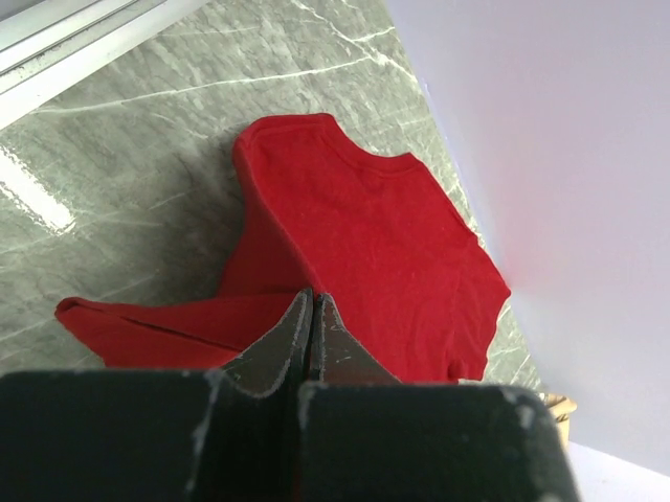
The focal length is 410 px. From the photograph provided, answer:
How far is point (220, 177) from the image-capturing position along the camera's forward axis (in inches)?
13.57

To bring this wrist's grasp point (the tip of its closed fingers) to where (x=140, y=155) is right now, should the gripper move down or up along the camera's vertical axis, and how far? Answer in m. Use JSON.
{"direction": "up", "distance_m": 0.091}

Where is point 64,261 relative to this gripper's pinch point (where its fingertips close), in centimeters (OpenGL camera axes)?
(-17.6, 1.2, -12.4)

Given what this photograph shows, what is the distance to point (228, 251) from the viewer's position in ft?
1.163

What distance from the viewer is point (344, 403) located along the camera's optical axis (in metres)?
0.032

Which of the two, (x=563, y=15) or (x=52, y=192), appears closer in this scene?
(x=52, y=192)

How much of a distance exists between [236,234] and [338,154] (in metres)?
0.140

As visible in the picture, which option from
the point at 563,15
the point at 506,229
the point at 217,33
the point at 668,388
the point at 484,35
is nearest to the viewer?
the point at 217,33

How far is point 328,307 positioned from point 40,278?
23.6 centimetres

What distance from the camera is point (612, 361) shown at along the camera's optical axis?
0.696 meters

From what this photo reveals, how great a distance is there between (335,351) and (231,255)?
0.272 meters

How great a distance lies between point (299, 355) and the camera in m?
0.092

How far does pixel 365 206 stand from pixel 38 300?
30.7 centimetres

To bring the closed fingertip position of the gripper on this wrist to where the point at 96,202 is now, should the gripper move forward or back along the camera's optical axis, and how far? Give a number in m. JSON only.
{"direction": "forward", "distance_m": 0.135}

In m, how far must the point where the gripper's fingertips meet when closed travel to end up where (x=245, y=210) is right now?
0.222

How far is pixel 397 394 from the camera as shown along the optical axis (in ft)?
0.106

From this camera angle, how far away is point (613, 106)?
1.362 feet

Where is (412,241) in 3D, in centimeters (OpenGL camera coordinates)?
(9.9, 1.6, -51.2)

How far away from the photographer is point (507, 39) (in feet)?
1.402

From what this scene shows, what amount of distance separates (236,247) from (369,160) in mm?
186

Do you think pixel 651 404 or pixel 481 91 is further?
pixel 651 404

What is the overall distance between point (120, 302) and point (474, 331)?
1.593 feet

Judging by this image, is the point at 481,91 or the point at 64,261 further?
the point at 481,91

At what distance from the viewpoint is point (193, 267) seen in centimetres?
33.5

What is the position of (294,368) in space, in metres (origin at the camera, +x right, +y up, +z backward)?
(-0.008, -0.023, -0.081)

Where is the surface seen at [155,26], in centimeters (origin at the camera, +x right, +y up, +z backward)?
(-13.3, 16.9, -30.2)

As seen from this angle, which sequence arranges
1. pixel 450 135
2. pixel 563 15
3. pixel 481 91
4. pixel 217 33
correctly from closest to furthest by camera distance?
pixel 217 33 → pixel 563 15 → pixel 481 91 → pixel 450 135
